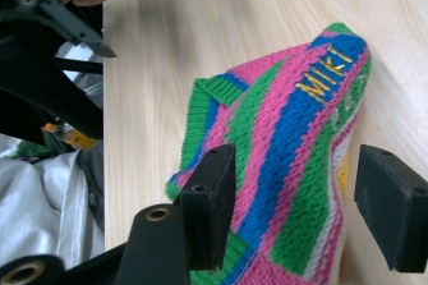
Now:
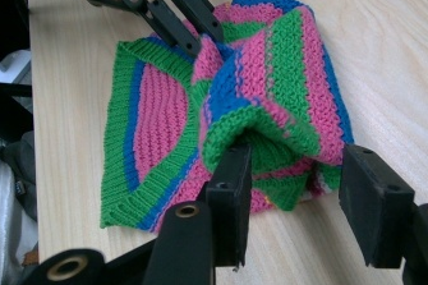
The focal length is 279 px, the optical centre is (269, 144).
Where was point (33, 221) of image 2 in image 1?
[102, 231]
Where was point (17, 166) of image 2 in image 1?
[91, 175]
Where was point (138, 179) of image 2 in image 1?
hidden
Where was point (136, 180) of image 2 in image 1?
hidden
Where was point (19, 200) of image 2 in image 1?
[92, 210]
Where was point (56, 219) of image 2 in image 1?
hidden
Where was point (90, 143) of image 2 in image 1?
[150, 199]
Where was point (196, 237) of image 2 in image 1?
on the gripper
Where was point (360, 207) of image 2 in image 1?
on the gripper
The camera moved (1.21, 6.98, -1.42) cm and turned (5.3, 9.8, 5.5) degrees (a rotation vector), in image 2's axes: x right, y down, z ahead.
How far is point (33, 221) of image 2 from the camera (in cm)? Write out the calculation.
Match in image 1: (102, 231)
Lens distortion: small
Without the rotation = (102, 231) rotated by (-5.3, -9.8, -5.5) degrees = (33, 295)
Disparity in y = 295 − 221 = 74 px
Pixels from centre = 295 − 144 = 151 px
Depth = (focal length × move down − pixels from centre × move ahead) / disparity = (279 × 6.98 − 151 × (-1.42)) / 74 = (1947.42 − (-214.42)) / 74 = 2161.84 / 74 = 29.2 cm
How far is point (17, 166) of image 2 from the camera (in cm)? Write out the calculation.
Match in image 1: (91, 175)
Lens distortion: small
Without the rotation = (91, 175) rotated by (-5.3, -9.8, -5.5) degrees = (16, 230)
Disparity in y = 230 − 166 = 64 px
Pixels from centre = 230 − 144 = 86 px
Depth = (focal length × move down − pixels from centre × move ahead) / disparity = (279 × 6.98 − 86 × (-1.42)) / 64 = (1947.42 − (-122.12)) / 64 = 2069.54 / 64 = 32.3 cm
